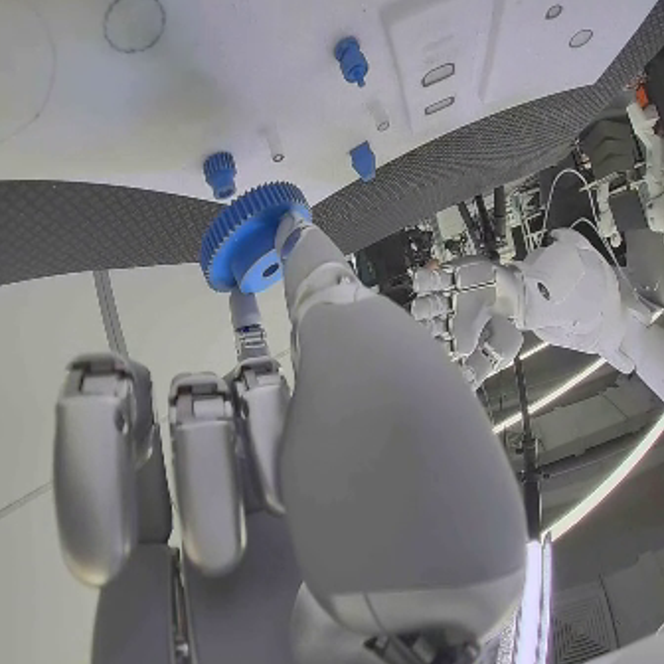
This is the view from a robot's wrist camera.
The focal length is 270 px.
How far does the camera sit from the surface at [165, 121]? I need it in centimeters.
11
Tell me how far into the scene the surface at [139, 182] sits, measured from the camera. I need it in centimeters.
14
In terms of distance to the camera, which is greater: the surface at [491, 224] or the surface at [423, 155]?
surface at [491, 224]
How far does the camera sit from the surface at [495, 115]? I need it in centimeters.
22
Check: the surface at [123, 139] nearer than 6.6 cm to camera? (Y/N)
N
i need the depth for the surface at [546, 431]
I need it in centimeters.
332
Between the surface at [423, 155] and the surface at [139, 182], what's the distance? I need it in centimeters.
30
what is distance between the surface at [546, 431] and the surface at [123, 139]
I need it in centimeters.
493
